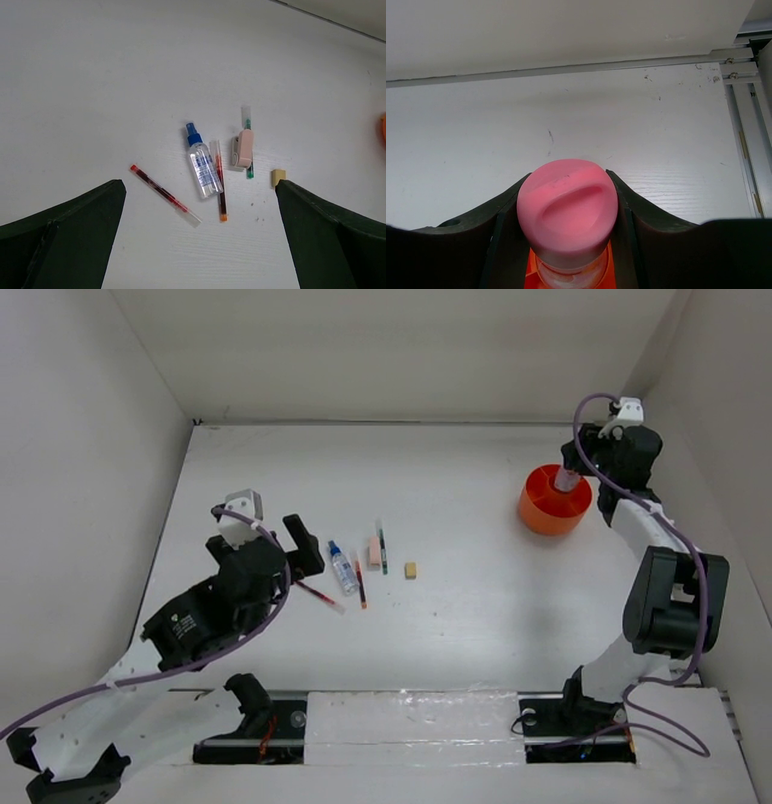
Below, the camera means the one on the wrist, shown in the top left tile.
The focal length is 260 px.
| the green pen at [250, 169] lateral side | Right. |
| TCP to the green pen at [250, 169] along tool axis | 19.0 centimetres. |
